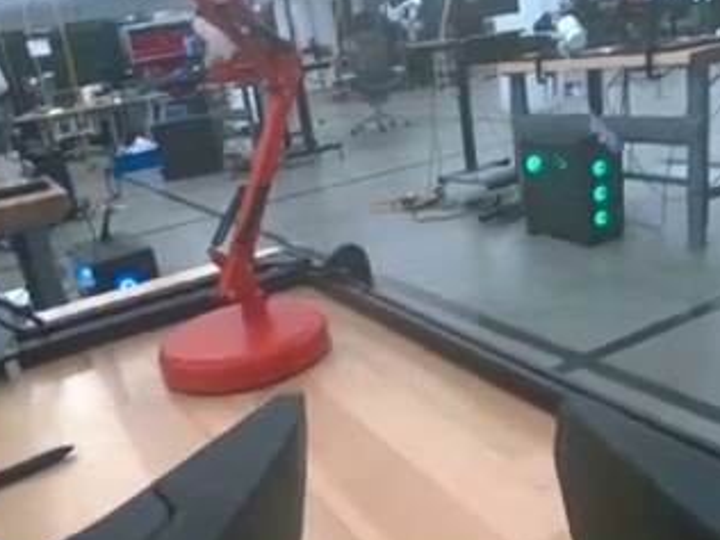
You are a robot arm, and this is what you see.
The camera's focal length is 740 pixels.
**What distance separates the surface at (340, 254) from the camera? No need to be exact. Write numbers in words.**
Eighty-one centimetres.

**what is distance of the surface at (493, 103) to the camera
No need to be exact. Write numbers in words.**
Four hundred ninety-one centimetres.

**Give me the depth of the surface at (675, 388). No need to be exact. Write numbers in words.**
Two hundred twenty-three centimetres.

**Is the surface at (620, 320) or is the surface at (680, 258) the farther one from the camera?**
The surface at (680, 258).

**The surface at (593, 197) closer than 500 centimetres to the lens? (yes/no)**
Yes.

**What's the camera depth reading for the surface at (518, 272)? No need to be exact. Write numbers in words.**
Three hundred forty-three centimetres.

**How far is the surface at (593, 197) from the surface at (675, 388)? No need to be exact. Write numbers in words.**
One hundred thirty-five centimetres.

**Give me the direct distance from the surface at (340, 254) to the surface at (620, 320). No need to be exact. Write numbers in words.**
Two hundred twenty centimetres.

